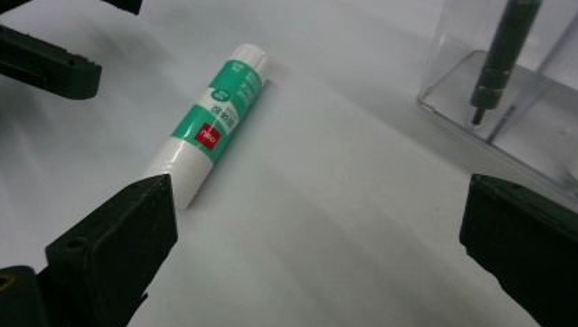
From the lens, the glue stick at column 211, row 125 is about 0.147 m away.
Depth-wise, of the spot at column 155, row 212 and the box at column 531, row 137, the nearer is the spot at column 155, row 212.
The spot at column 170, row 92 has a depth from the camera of 0.197 m.
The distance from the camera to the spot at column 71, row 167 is 0.175 m.
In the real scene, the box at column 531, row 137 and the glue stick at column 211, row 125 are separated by 0.154 m, point to point.
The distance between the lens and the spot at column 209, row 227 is 0.142 m.
